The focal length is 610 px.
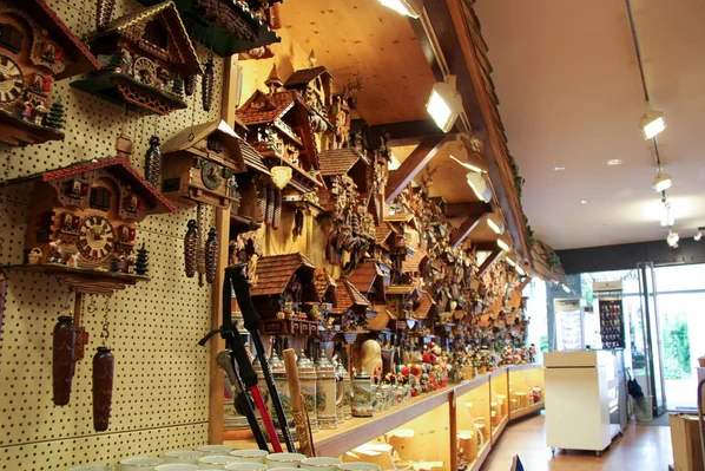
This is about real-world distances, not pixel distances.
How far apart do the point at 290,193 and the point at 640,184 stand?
737cm

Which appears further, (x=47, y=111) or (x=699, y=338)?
(x=699, y=338)

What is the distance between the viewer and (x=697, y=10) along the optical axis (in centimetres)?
435

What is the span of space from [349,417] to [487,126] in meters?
2.86

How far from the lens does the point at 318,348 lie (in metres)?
3.86

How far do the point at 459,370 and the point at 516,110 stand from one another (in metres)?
2.73

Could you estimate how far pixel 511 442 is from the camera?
28.5 feet

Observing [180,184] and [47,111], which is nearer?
[47,111]

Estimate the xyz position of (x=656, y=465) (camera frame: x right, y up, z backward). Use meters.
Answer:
(3.38, -2.56, -6.80)

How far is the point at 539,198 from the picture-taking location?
10015 mm

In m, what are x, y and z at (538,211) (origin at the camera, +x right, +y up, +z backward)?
(3.35, 0.43, -11.02)

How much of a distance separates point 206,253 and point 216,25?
79cm

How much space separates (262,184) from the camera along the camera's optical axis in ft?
10.1

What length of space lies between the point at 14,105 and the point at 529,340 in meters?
16.0

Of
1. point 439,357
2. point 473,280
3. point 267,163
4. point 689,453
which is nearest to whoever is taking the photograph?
point 267,163

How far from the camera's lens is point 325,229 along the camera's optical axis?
4.25m

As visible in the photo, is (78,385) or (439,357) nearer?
(78,385)

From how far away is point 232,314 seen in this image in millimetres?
2516

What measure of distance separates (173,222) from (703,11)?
4.16 m

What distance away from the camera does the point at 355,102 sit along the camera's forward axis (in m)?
4.60

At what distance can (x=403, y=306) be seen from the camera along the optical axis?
5.39 m

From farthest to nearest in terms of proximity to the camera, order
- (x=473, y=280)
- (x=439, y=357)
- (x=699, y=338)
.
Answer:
(x=699, y=338)
(x=473, y=280)
(x=439, y=357)

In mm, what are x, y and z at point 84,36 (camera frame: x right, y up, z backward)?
(-771, 573, -1755)
